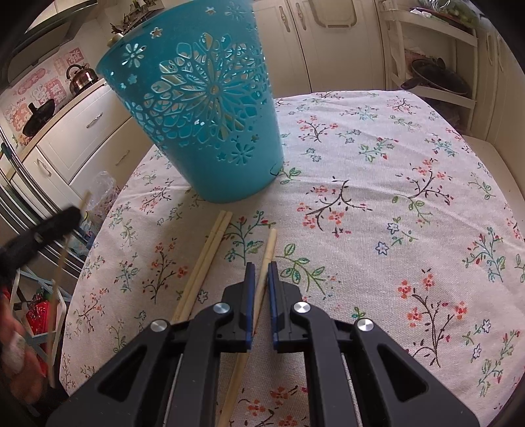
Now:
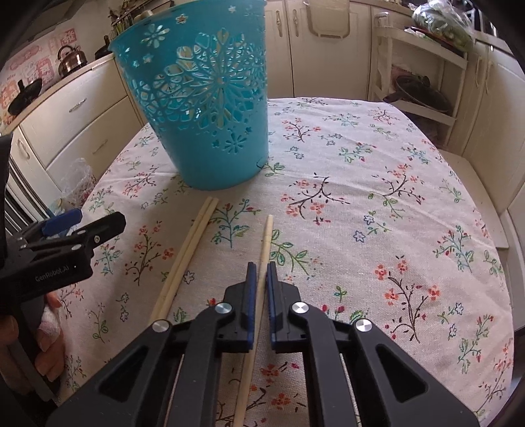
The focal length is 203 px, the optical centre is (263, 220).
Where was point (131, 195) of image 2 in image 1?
[148, 211]
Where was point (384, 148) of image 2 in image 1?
[407, 142]
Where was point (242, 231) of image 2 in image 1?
[257, 246]
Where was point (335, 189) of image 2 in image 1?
[356, 194]
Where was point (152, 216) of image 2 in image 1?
[167, 232]
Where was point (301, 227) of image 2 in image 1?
[319, 240]
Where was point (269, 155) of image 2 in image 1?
[284, 160]
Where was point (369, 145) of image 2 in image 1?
[391, 140]
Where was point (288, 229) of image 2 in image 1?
[304, 243]
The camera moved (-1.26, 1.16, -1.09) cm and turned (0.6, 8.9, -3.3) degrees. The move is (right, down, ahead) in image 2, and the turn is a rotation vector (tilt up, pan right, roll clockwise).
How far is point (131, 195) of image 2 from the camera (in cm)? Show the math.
In image 1: (148, 211)
Lens distortion: too large to triangulate
Depth by eye: about 19.9 cm
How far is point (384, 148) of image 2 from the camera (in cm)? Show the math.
In image 1: (407, 142)
Lens distortion: too large to triangulate
Depth by eye: about 19.6 cm
